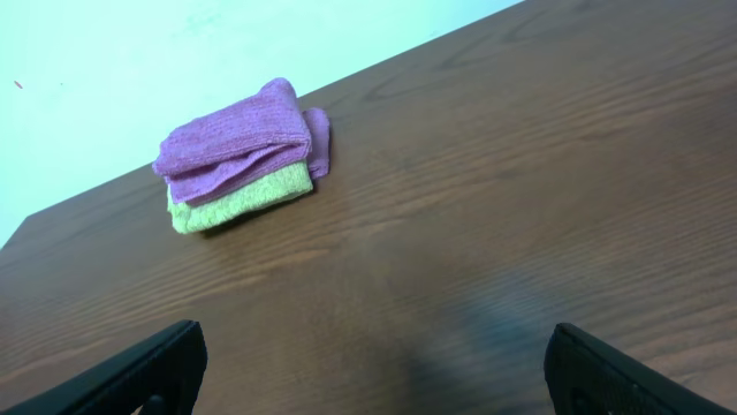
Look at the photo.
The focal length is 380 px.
[request] If I wanted my jaws lined up with the lime-green microfiber cloth at 285,183, how far would I slide sideways (millimetres)?
[reply] Left by 87 millimetres.
[request] Determine how far the end effector tips are from the purple cloth at 242,142. Use millimetres.
[reply] Around 301 millimetres.
[request] Given the gripper's current pointing direction, how far ahead of the fingertips is the lime-green microfiber cloth at 285,183 (millimetres)?
[reply] Around 277 millimetres.
